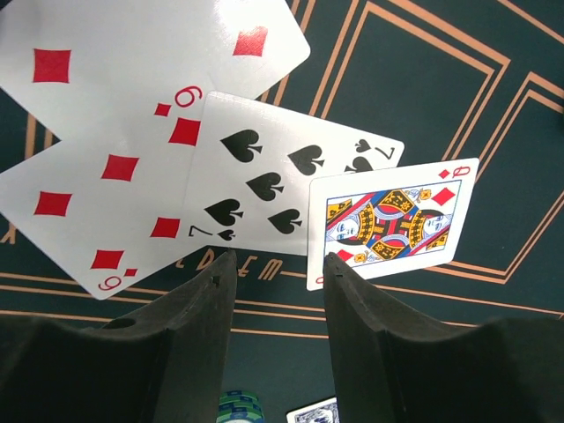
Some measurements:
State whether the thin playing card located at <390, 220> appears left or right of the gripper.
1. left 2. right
2. right
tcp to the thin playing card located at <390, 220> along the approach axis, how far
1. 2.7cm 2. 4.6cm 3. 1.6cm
1. 2.7cm
